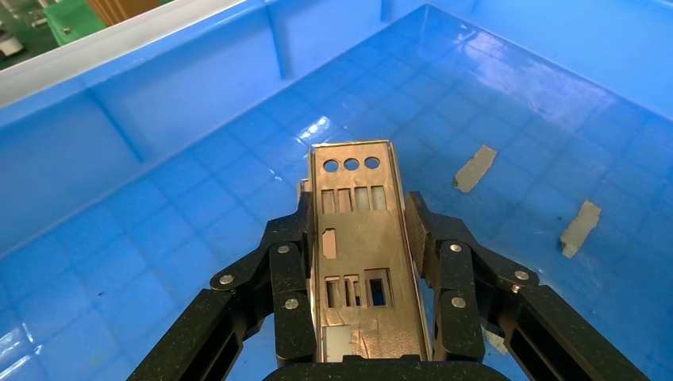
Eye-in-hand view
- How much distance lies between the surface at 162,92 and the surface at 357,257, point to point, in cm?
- 16.5 cm
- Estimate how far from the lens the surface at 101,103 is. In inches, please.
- Maybe 7.8 in.
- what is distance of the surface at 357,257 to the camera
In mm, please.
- The depth is 158 mm.
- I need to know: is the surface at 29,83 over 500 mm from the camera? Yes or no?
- No.
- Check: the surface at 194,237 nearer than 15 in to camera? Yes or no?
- Yes.
